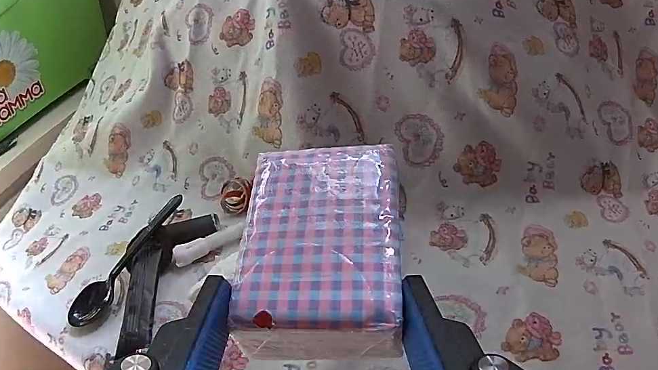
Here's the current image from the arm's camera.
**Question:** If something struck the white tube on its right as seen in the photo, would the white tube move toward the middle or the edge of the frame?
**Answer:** the edge

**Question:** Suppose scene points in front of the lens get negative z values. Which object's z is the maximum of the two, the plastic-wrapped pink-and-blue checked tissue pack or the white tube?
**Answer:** the plastic-wrapped pink-and-blue checked tissue pack

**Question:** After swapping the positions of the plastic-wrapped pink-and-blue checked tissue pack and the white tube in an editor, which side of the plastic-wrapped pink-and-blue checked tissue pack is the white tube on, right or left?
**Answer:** right

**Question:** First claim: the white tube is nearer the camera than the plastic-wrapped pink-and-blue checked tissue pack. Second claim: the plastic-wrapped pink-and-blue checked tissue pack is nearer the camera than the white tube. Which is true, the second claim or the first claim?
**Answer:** the second claim

